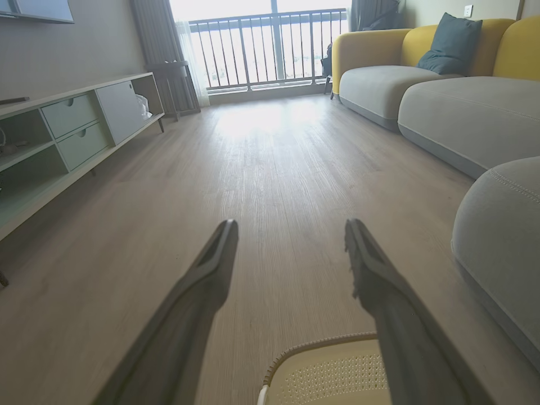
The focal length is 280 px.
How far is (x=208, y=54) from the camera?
3.345m

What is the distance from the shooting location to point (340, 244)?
35.34 inches

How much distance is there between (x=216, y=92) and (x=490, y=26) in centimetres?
289.3

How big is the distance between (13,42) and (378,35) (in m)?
2.571

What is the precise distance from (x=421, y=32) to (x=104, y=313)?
2.713m

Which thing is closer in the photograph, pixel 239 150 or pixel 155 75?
pixel 239 150

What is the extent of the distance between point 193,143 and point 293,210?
1292mm

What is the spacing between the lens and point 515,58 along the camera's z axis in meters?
1.247

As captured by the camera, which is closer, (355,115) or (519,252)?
(519,252)

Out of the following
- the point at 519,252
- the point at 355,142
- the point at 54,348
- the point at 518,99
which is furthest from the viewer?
the point at 355,142

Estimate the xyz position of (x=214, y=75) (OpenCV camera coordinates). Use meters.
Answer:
(-0.693, -1.589, 3.471)

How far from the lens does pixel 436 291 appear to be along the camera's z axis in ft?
2.237

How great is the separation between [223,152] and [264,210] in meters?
0.851

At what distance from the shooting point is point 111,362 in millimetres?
657

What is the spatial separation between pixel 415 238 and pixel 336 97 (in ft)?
8.183

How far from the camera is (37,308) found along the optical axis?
2.845 feet

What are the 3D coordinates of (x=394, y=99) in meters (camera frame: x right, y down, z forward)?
(0.782, -0.653, 1.643)

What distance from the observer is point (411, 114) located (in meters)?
1.452

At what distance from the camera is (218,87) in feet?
11.570

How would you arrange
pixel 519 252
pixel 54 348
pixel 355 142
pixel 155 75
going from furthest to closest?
pixel 155 75
pixel 355 142
pixel 54 348
pixel 519 252

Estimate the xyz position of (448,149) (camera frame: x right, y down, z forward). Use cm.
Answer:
(82.5, -24.4, 118.5)

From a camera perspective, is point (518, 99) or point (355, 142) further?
point (355, 142)

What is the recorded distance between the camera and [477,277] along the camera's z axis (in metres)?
0.555
